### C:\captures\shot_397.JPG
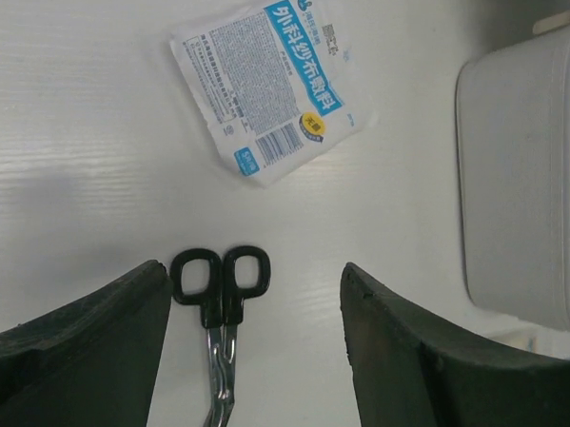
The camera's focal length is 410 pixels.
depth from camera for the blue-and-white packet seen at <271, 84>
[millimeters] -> 241
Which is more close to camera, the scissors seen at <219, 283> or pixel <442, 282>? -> scissors seen at <219, 283>
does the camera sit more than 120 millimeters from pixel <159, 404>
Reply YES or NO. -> YES
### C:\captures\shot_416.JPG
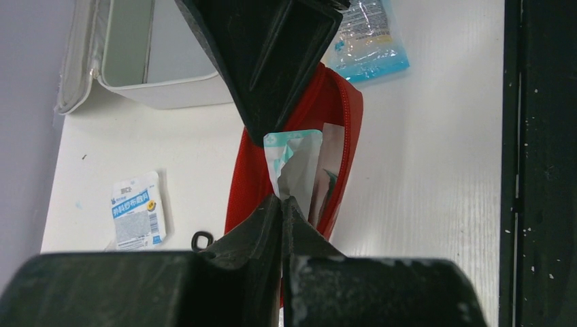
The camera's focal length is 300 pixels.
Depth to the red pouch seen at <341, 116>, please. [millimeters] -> 177
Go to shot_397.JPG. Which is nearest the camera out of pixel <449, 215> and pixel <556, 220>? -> pixel <556, 220>
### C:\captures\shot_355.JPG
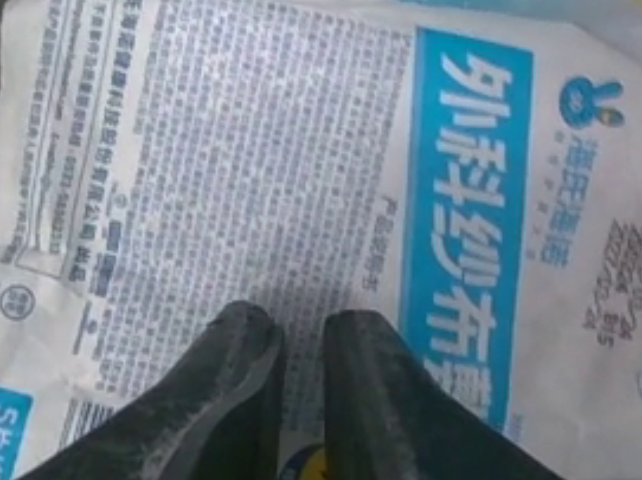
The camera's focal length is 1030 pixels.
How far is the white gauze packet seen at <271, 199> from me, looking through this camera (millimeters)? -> 139
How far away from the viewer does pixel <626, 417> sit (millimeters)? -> 146
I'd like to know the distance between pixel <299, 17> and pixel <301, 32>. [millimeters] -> 2
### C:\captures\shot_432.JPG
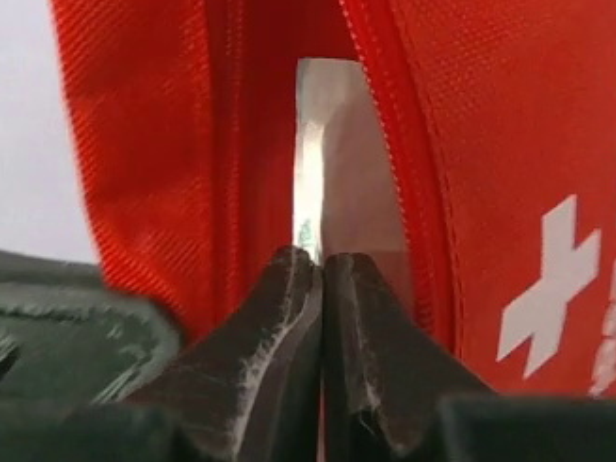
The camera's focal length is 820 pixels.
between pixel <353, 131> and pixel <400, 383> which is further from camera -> pixel <353, 131>
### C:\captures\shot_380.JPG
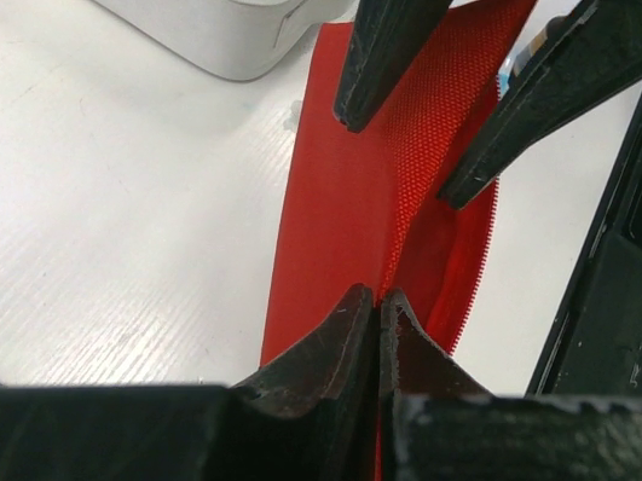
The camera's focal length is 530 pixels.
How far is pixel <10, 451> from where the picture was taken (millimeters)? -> 34
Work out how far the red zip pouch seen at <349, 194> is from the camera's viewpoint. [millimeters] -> 160
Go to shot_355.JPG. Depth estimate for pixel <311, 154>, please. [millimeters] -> 138
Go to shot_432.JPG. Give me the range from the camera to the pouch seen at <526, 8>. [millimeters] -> 128
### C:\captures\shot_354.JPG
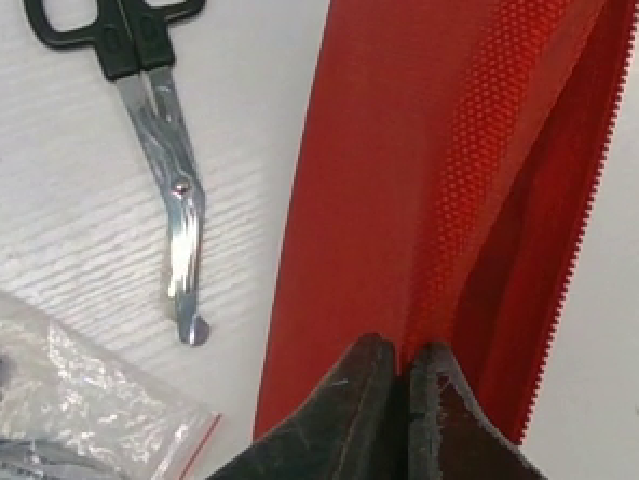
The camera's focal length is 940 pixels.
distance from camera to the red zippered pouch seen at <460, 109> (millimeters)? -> 134
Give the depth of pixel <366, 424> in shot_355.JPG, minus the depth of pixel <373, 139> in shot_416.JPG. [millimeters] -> -258
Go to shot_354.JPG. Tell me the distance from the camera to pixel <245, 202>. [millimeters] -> 344
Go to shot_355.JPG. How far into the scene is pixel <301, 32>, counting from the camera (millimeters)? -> 136
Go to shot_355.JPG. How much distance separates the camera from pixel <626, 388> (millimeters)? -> 145
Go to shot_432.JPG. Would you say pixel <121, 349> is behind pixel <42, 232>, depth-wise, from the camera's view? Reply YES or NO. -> NO
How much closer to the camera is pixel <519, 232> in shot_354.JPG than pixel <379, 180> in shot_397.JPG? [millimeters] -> 146
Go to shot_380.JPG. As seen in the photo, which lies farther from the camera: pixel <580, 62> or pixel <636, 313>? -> pixel <636, 313>
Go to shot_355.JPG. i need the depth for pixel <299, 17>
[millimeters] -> 136
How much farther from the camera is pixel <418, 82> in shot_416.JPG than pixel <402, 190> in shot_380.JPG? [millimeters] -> 212
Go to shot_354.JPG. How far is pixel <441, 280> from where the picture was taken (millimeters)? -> 132
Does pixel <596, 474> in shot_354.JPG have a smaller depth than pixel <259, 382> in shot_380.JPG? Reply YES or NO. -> NO
